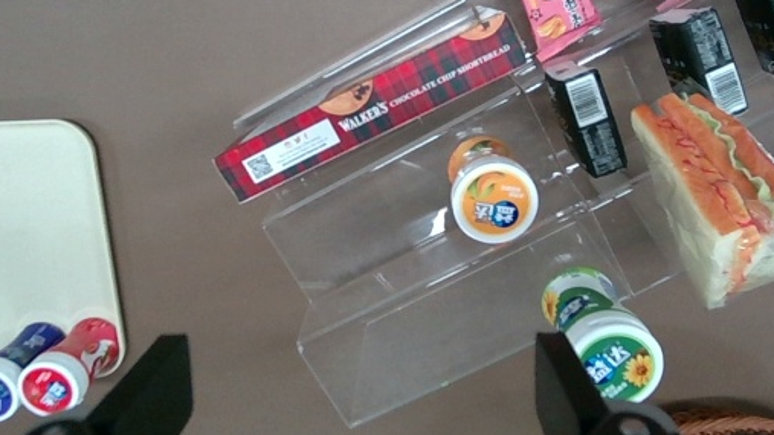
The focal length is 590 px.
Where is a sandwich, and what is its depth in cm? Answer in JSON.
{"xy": [732, 203], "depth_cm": 30.1}
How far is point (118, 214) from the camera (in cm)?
56.8
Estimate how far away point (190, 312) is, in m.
0.587
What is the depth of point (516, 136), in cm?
51.1
